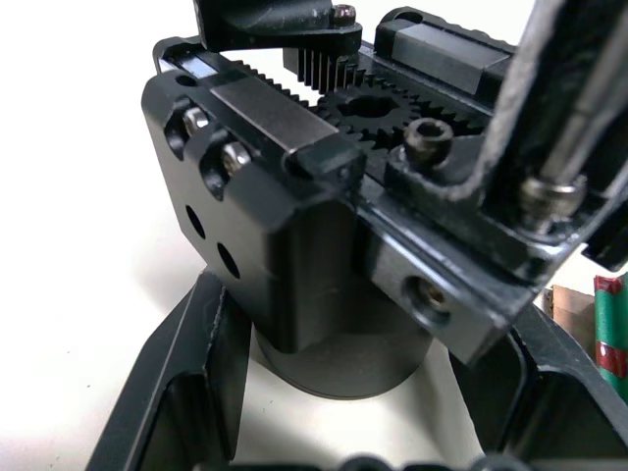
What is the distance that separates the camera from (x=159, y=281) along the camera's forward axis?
0.104m

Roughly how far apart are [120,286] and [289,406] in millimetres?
55

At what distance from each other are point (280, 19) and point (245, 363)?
0.065 metres

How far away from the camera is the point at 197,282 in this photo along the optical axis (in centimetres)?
7.2

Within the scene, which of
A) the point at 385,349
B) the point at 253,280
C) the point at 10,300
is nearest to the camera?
the point at 253,280

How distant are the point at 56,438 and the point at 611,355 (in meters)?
0.125

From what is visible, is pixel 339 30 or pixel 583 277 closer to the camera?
pixel 339 30

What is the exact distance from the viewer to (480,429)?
70 mm

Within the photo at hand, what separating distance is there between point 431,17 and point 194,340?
74mm

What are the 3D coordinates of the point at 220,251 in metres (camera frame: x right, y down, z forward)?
(-0.015, 0.003, 0.061)

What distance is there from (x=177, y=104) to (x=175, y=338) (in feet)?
0.120

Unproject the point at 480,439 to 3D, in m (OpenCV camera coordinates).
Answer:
(0.031, 0.038, 0.070)

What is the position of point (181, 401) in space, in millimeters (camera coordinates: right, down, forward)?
(-20, 26, 58)

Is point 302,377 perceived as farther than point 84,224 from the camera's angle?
No

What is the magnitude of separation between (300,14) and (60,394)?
0.314ft

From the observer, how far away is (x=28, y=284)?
10.3 cm

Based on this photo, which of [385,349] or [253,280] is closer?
[253,280]

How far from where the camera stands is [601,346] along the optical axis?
0.292 ft

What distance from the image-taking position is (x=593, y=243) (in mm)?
56

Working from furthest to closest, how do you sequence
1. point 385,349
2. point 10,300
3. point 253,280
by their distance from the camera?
point 10,300
point 385,349
point 253,280

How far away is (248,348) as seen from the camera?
0.077 metres

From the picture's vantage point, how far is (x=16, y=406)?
8.4 centimetres

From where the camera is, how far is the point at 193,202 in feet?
0.198
